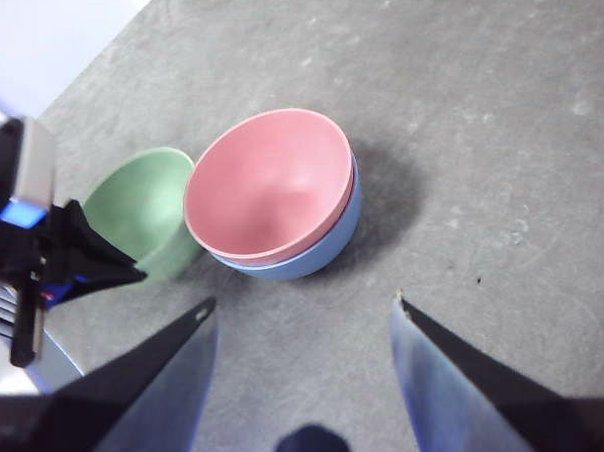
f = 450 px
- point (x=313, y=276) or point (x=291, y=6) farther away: point (x=291, y=6)
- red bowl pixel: (x=268, y=181)
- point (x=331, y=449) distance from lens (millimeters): 333
